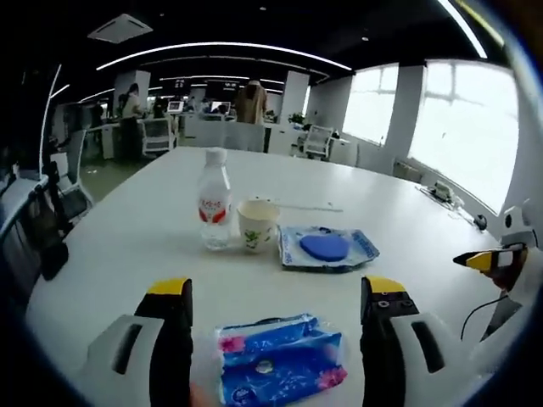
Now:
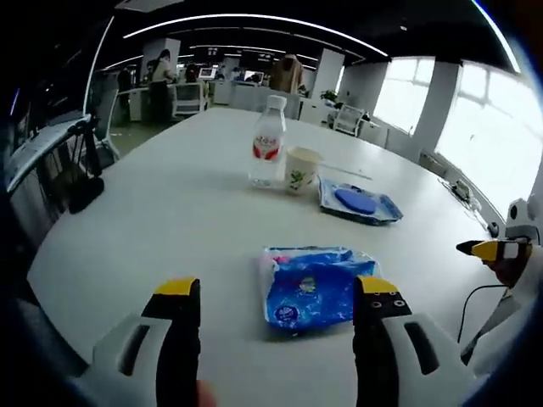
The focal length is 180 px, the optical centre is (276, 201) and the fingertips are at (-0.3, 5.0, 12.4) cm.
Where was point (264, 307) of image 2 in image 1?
[219, 390]
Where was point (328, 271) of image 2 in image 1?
[286, 352]
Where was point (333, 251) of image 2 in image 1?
[295, 321]
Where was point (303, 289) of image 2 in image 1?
[259, 371]
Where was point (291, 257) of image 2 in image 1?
[246, 336]
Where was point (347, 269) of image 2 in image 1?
[308, 346]
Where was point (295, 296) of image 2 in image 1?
[251, 378]
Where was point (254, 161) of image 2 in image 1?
[202, 224]
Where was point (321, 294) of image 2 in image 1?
[281, 373]
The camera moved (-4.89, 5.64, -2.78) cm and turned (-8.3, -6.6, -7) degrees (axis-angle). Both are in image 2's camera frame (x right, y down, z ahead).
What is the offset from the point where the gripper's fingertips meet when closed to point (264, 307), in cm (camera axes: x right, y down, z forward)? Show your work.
Match in image 1: (219, 390)
Lens distortion: too large to triangulate
Depth ≈ 16.7 cm
Right of the camera ≈ -1.4 cm
Down from the camera ≈ 11.2 cm
Offset = (right, down, depth) − fingertips = (-1.4, 11.2, 16.7) − (-0.3, 5.0, 12.4) = (-1.1, 6.2, 4.3) cm
Between the fingers? no
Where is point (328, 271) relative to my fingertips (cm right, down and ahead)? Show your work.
Match in image 1: (286, 352)
Lens distortion: too large to triangulate
Depth ≈ 18.2 cm
Right of the camera ≈ 5.7 cm
Down from the camera ≈ 7.7 cm
Offset = (right, down, depth) − fingertips = (5.7, 7.7, 18.2) − (-0.3, 5.0, 12.4) = (6.0, 2.7, 5.8) cm
Between the fingers? no
